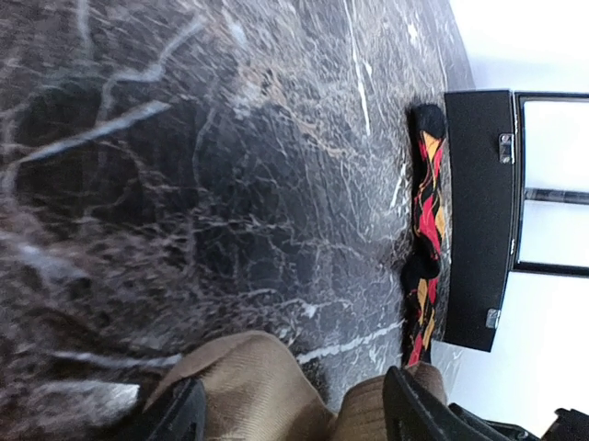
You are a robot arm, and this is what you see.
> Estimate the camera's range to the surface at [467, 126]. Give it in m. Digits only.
0.295
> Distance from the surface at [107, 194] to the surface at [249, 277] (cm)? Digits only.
5.9
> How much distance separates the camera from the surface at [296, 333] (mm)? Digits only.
137
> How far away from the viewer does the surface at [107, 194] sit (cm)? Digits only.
7.2
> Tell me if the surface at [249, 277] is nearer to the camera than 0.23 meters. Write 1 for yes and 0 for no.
1
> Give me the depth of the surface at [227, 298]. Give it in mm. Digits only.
106
